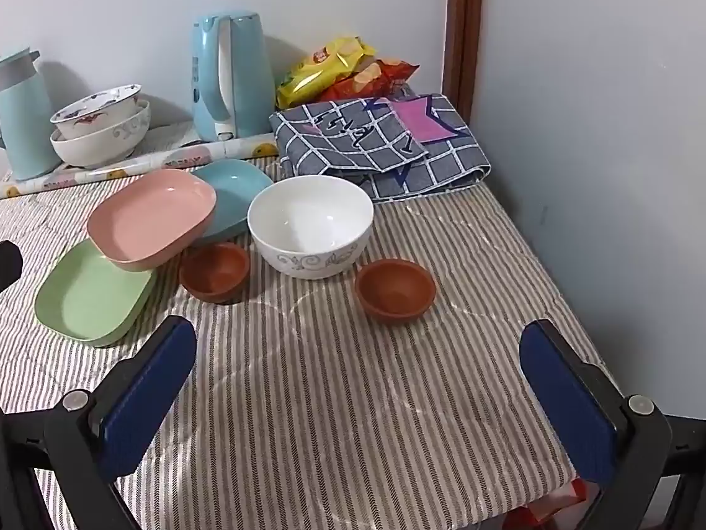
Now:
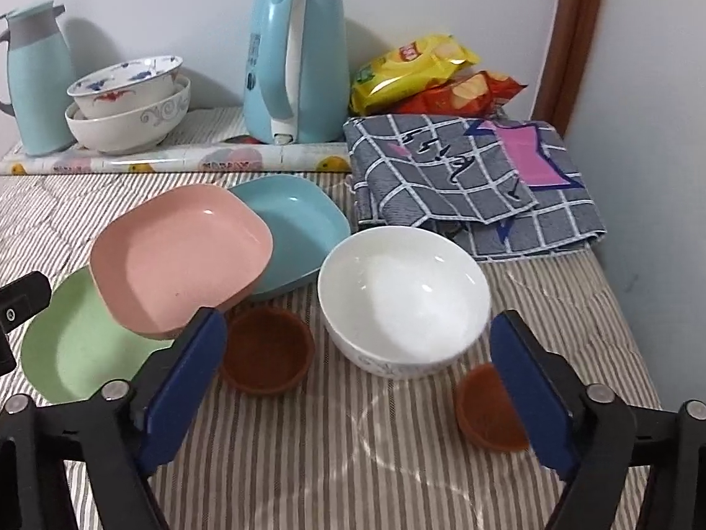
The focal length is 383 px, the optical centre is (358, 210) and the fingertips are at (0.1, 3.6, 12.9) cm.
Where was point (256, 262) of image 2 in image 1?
[203, 211]
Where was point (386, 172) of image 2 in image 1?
[299, 144]
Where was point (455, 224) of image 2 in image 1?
[357, 175]
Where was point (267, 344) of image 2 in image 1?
[216, 266]
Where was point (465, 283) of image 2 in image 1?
[357, 206]
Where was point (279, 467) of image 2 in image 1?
[229, 351]
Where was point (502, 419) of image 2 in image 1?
[396, 296]
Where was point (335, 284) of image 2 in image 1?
[261, 217]
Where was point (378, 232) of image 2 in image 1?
[291, 181]
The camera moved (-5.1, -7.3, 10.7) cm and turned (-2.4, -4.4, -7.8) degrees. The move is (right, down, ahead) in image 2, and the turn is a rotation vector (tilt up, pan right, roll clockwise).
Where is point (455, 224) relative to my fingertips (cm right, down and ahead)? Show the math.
Match in image 1: (357, 175)
Lens distortion: small
Without the rotation = (357, 175) rotated by (2.4, 4.4, 7.8) degrees = (392, 161)
Shift in x = 392 - 455 = -63 px
Pixels from centre = 392 - 358 = 34 px
Depth = (focal length * move right - pixels from centre * move ahead) / shift = (383 * (-5.1) - 34 * 10.7) / (-63) = (-1953.3 - 363.8) / (-63) = -2317.1 / (-63) = 36.8 cm
Right of the camera: about 9.6 cm
Down from the camera: about 1.4 cm
From the fingertips = (right, down, depth) - fingertips = (9.6, 1.4, 36.8) - (0.1, 3.6, 12.9) = (9.5, -2.2, 23.9) cm
If I closed now, would that point be between the fingertips? no
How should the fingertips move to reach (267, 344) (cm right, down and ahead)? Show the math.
Match in image 1: (216, 266)
Lens distortion: small
Without the rotation = (216, 266) rotated by (2.4, 4.4, 7.8) degrees = (244, 231)
Shift in y = 231 - 344 = -113 px
Pixels from centre = 231 - 210 = 21 px
Depth = (focal length * move down - pixels from centre * move ahead) / shift = (383 * (-7.3) - 21 * 10.7) / (-113) = (-2795.9 - 224.7) / (-113) = -3020.6 / (-113) = 26.7 cm
Right of the camera: about -6.8 cm
Down from the camera: about 10.0 cm
From the fingertips = (right, down, depth) - fingertips = (-6.8, 10.0, 26.7) - (0.1, 3.6, 12.9) = (-6.9, 6.4, 13.8) cm
If I closed now, would that point be between the fingertips? no
